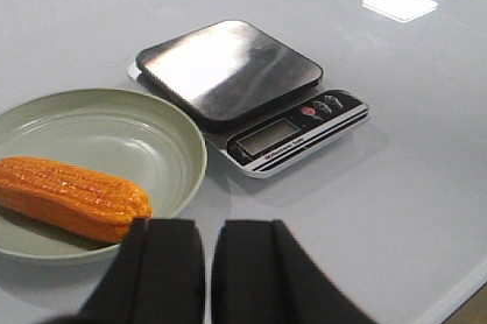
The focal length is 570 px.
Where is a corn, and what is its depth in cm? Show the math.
Location: (96, 204)
Edge pixels: (56, 225), (74, 166)
Span in pixels = sqrt((74 - 56)^2 + (225 - 166)^2) = 62 px
Real span: about 4.3 cm
Depth = focal length * real span / span in pixels = 570 * 4.3 / 62 = 39.5 cm
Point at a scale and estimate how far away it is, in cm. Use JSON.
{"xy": [256, 99], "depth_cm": 49.3}
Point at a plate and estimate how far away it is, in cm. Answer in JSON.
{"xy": [121, 133], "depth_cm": 50.4}
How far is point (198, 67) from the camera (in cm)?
53.5
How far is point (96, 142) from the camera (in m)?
0.496
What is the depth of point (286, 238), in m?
0.104
